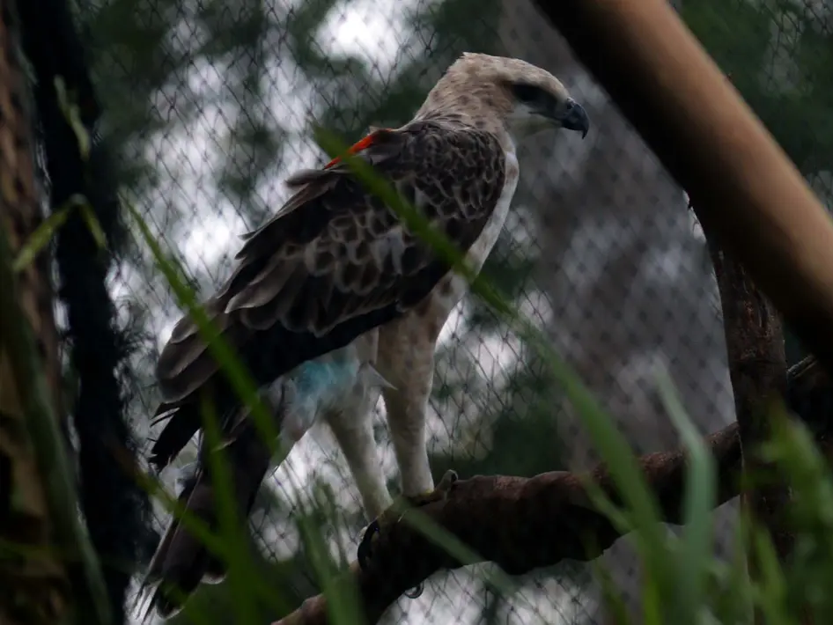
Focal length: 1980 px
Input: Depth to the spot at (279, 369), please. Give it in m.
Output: about 1.943m
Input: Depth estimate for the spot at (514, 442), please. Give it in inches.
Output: about 86.6in
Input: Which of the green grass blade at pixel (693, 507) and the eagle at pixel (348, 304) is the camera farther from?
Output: the eagle
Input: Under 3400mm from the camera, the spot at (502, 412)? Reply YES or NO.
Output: YES
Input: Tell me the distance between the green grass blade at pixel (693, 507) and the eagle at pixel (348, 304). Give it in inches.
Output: about 39.2in
